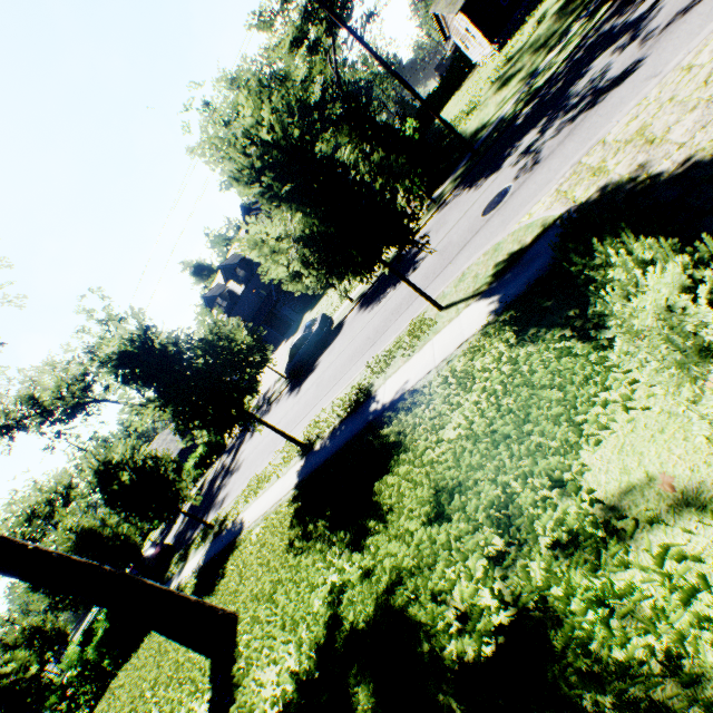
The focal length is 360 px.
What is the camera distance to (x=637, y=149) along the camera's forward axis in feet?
19.7

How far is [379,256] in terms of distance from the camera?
331 inches

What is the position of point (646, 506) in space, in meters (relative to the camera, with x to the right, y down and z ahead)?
(2.03, 1.05, 2.49)

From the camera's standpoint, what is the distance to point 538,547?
2893 mm

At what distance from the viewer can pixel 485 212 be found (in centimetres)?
1091

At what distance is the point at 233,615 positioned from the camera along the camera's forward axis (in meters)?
7.61

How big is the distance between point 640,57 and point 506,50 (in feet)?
72.0

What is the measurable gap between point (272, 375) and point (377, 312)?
830 inches

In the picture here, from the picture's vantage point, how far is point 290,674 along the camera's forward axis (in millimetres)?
4609

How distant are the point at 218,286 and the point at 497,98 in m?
35.9

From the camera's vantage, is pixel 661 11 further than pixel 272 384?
No

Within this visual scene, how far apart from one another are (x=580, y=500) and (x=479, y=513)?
1.09 m

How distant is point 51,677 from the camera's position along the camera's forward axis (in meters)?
32.0

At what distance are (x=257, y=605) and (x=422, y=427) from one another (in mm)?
4991

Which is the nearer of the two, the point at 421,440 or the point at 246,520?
the point at 421,440

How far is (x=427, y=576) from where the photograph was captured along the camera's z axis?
3.66m

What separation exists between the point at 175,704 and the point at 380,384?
8076 millimetres

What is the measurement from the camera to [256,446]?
20.8m

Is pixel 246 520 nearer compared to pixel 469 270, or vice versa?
pixel 469 270

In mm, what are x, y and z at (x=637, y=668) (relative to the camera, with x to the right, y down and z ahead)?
(1508, 1675, 1911)

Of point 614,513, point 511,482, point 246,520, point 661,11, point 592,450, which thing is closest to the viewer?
point 614,513

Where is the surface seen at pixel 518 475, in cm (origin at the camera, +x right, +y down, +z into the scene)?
(163, 119, 357)

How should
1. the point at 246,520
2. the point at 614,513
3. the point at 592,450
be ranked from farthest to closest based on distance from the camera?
the point at 246,520
the point at 592,450
the point at 614,513
